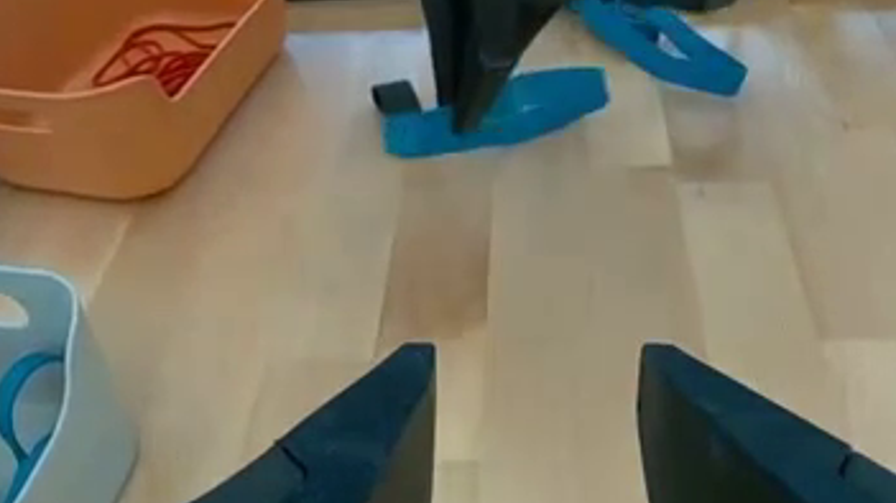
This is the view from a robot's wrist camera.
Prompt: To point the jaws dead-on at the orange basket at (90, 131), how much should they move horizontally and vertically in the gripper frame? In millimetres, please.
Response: left: 192 millimetres, down: 33 millimetres

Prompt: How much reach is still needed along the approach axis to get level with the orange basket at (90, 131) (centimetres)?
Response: approximately 28.8 centimetres

